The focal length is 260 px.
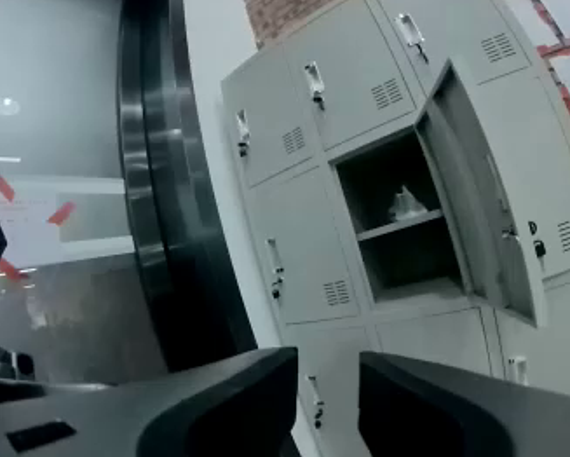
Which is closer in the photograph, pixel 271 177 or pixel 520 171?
pixel 520 171

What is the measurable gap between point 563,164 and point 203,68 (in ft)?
3.971

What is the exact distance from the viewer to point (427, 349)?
21.94 inches

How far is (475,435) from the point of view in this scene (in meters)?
0.038

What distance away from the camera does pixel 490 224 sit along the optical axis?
1.182ft

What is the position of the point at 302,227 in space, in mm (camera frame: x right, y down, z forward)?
(49, -2, 749)

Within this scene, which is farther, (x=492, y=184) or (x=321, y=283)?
(x=321, y=283)

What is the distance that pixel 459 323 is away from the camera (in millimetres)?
510

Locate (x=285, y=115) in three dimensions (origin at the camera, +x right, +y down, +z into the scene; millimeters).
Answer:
(-6, -338, 760)

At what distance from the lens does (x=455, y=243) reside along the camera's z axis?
50.8cm

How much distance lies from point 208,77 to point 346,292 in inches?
37.65

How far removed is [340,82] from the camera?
2.114 feet

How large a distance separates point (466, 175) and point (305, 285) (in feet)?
1.705

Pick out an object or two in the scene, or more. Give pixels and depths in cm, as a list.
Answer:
- grey metal locker (298,138): 73.5 cm
- shelf (400,225): 62.9 cm

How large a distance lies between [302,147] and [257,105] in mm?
240

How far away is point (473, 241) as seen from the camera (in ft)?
1.420

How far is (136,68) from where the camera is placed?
0.915m

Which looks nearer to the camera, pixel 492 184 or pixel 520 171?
pixel 492 184
